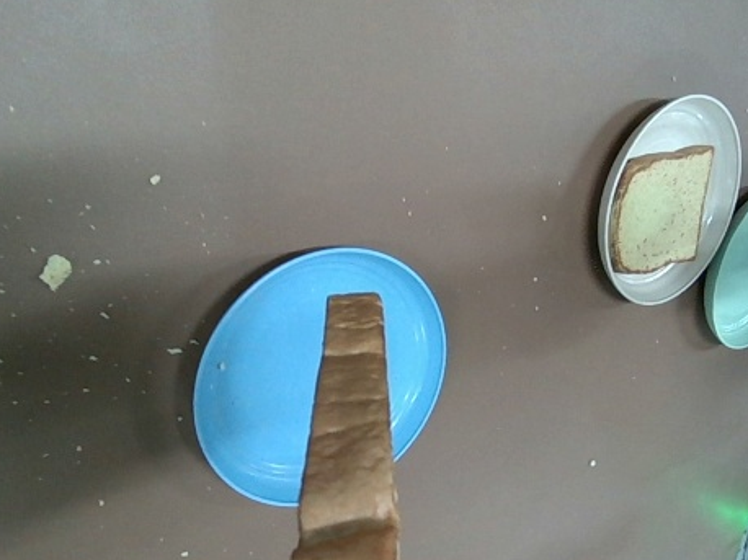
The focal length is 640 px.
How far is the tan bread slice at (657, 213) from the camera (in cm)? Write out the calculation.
Actual size ≈ 10.9 cm
Endpoints: (649, 272), (667, 152)
Size in the image = √((667 - 649)² + (272 - 152)²) = 121 px
Distance = focal length × actual size / size in the image = 640 × 10.9 / 121 = 57.7 cm
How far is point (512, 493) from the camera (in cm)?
65.3
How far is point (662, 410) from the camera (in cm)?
76.0
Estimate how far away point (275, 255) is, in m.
0.419
